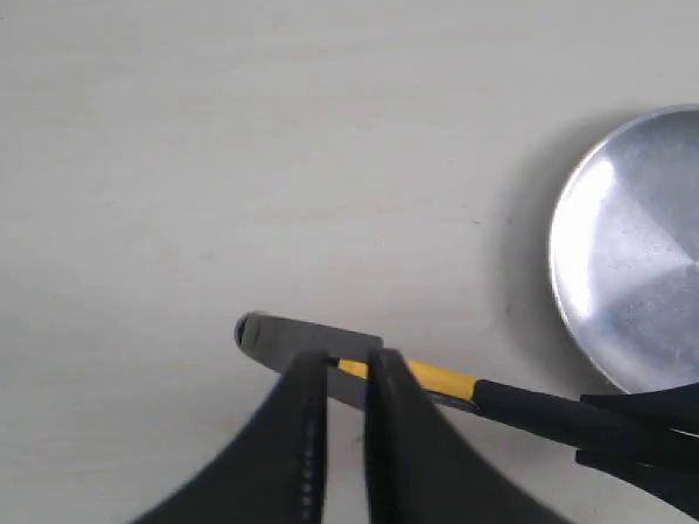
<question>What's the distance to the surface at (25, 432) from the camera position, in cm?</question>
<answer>about 39.1 centimetres</answer>
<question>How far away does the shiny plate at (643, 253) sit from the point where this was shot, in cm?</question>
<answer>about 39.3 centimetres</answer>
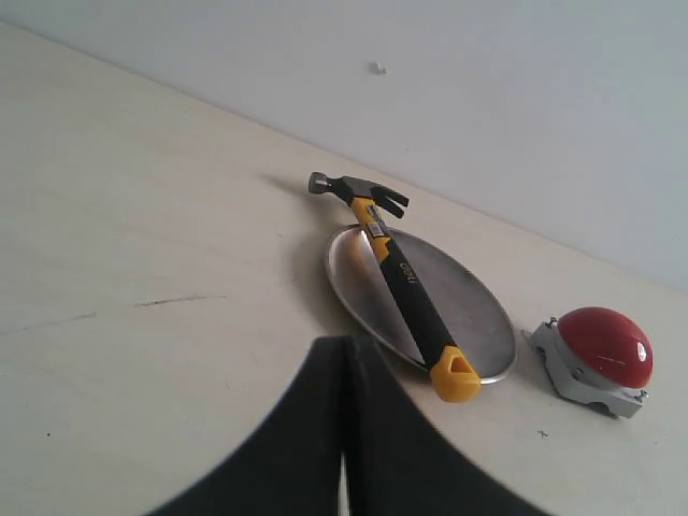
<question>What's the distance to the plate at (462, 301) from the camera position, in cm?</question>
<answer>about 55.1 centimetres</answer>
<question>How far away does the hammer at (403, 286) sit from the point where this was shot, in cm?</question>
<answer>about 45.2 centimetres</answer>
